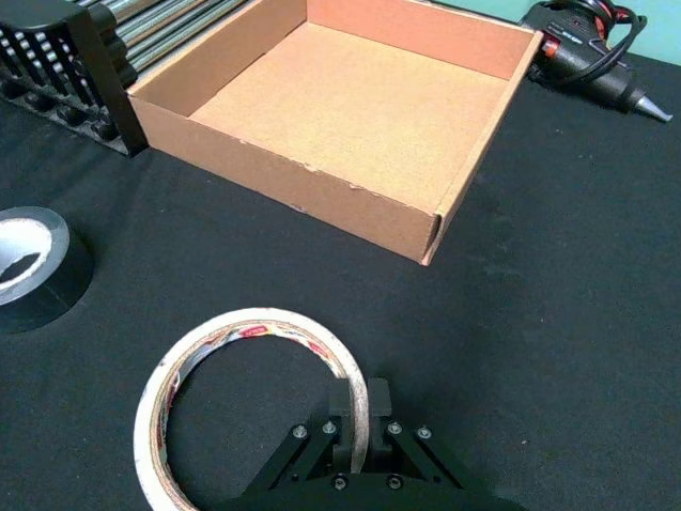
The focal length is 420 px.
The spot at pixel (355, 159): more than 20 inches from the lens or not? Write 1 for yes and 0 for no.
0
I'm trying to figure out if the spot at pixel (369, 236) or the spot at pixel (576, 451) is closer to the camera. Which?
the spot at pixel (576, 451)
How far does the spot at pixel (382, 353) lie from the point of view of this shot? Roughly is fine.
8 inches
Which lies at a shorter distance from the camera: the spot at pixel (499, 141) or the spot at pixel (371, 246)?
the spot at pixel (371, 246)
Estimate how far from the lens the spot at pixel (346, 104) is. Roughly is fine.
12 inches
